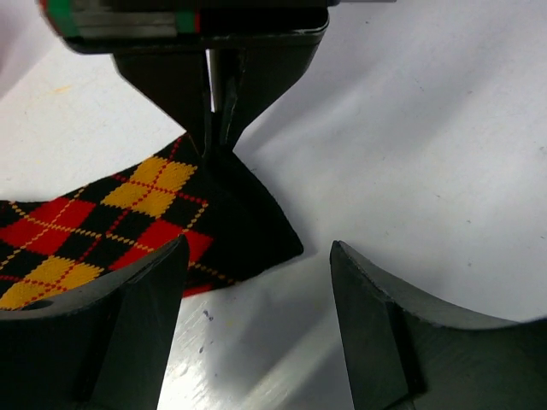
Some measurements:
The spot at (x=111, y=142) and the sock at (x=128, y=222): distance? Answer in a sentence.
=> The distance from the spot at (x=111, y=142) to the sock at (x=128, y=222) is 0.061 m.
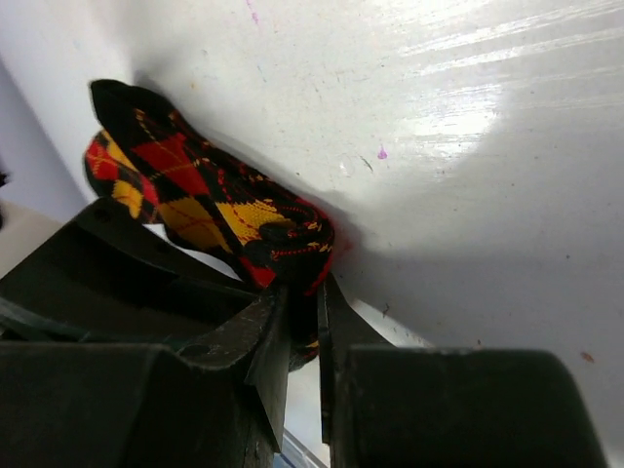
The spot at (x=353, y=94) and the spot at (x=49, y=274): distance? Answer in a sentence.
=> The distance from the spot at (x=353, y=94) to the spot at (x=49, y=274) is 0.146 m.
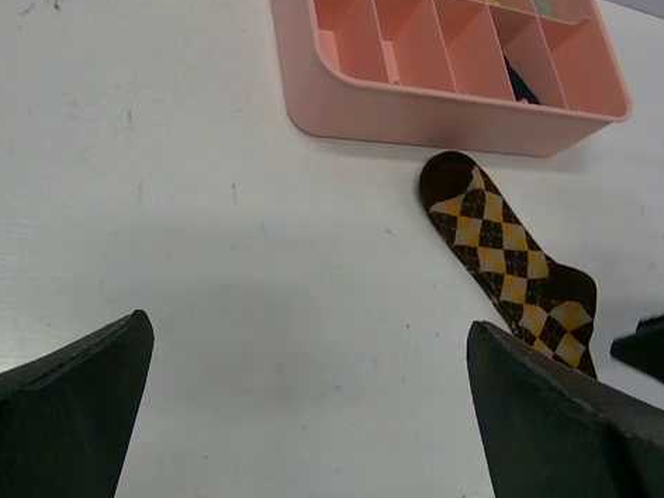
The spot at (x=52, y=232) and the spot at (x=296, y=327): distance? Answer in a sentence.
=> The distance from the spot at (x=52, y=232) to the spot at (x=296, y=327) is 0.165 m.
